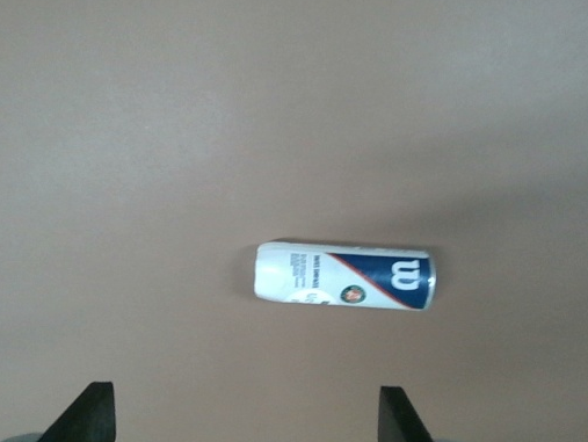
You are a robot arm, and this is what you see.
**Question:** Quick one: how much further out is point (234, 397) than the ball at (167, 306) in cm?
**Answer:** I'd need a view that shows the ball, and this one doesn't.

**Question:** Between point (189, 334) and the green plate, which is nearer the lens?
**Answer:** I can't spot any green plate.

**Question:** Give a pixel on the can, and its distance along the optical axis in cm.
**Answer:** (342, 275), 52.9 cm

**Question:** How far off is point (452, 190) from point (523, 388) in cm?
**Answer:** My estimate is 30.3 cm.

